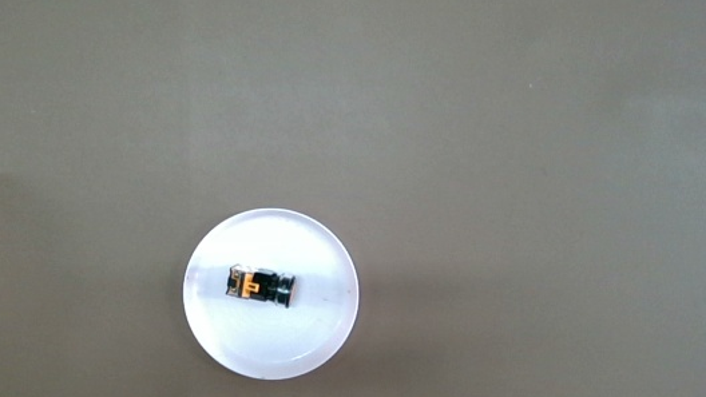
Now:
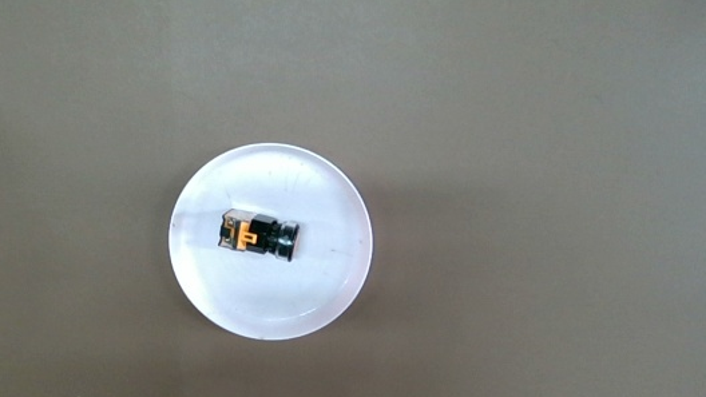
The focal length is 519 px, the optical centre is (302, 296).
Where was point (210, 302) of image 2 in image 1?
[217, 346]
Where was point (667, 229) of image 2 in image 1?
[615, 278]
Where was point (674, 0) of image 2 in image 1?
[595, 95]
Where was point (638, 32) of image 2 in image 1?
[570, 119]
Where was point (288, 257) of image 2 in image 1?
[285, 304]
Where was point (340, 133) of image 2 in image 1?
[329, 200]
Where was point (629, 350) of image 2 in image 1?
[594, 389]
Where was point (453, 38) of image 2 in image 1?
[420, 124]
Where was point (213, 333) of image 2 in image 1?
[219, 375]
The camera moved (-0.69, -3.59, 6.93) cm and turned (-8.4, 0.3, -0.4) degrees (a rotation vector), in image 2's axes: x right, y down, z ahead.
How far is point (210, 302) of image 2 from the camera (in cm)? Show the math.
In image 1: (217, 346)
Lens distortion: small
Without the rotation = (217, 346) rotated by (8.4, -0.3, 0.4) degrees = (214, 269)
Shift in y = 269 − 302 = -33 px
Pixels from centre = 269 − 296 = -27 px
Depth = (focal length × move down − pixels from centre × move ahead) / shift = (519 × (-3.59) − (-27) × 6.93) / (-33) = (-1863.21 − (-187.11)) / (-33) = -1676.1 / (-33) = 50.8 cm
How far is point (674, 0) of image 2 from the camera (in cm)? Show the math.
In image 1: (595, 95)
Lens distortion: small
Without the rotation = (595, 95) rotated by (8.4, -0.3, 0.4) degrees = (614, 5)
Shift in x = 614 − 674 = -60 px
Pixels from centre = 614 − 302 = 312 px
Depth = (focal length × move right − pixels from centre × move ahead) / shift = (519 × (-0.69) − 312 × 6.93) / (-60) = (-358.11 − 2162.16) / (-60) = -2520.27 / (-60) = 42.0 cm
